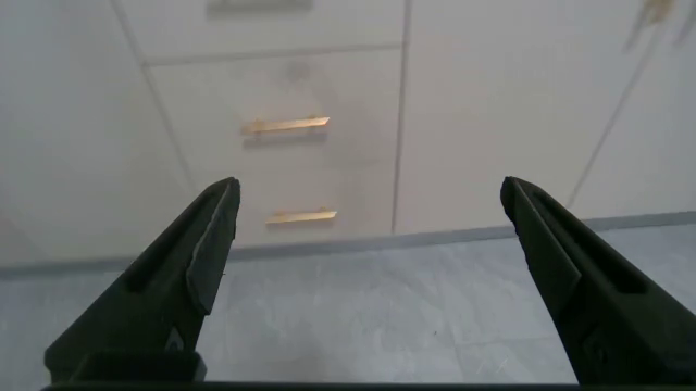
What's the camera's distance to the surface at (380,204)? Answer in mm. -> 827 mm
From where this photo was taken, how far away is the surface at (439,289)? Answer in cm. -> 83.2 cm
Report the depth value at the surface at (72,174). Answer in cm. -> 69.3 cm
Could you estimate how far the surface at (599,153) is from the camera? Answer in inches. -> 30.2 in
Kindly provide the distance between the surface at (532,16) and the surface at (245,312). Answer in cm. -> 81.7 cm
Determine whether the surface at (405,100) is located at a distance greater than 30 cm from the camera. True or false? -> true
